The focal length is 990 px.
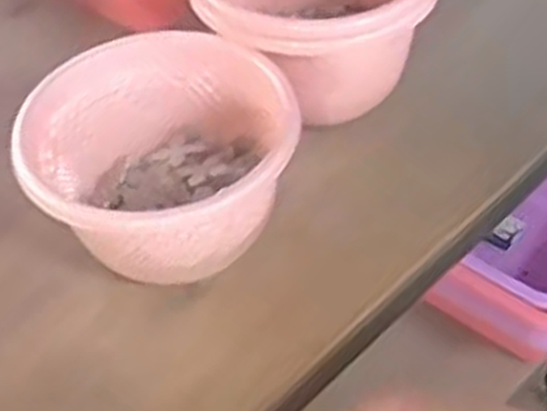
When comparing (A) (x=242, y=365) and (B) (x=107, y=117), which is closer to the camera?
(A) (x=242, y=365)

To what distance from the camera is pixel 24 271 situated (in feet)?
1.958

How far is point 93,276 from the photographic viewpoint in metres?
0.585

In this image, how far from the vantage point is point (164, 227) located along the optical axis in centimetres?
51.6

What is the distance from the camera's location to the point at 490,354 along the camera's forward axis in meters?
0.990

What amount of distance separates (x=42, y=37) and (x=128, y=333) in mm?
283

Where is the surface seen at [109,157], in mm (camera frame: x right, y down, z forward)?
(-100, -29, 618)

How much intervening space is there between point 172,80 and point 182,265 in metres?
0.133

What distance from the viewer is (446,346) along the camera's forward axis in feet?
3.338

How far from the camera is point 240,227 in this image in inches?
21.24

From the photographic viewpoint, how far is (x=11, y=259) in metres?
0.603

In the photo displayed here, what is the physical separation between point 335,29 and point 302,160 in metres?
0.095

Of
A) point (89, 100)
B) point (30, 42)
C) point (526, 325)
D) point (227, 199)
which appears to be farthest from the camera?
point (526, 325)

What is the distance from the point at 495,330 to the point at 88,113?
0.452 m

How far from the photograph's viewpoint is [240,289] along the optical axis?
1.872ft

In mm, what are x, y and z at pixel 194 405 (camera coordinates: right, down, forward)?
(-42, 106, 527)

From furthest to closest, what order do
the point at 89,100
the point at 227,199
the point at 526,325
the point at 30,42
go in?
1. the point at 526,325
2. the point at 30,42
3. the point at 89,100
4. the point at 227,199

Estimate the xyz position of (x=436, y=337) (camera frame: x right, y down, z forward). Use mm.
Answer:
(170, 137, 1024)

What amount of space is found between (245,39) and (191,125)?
76 millimetres

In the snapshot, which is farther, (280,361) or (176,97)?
(176,97)

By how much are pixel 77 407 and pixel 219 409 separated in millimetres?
74

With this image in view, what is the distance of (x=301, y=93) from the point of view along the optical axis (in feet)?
1.997
